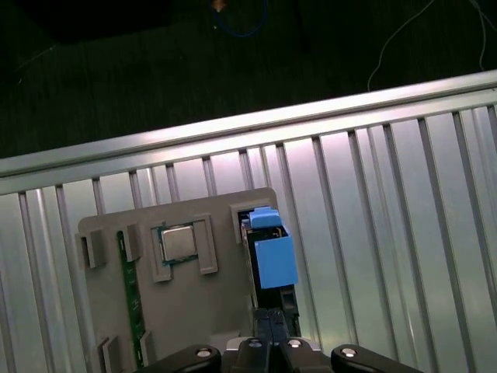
In the real world, how wide is the square silver processor chip at pixel (178, 241)?
0.032 m
distance from camera to the square silver processor chip at pixel (178, 241)?
0.306 m
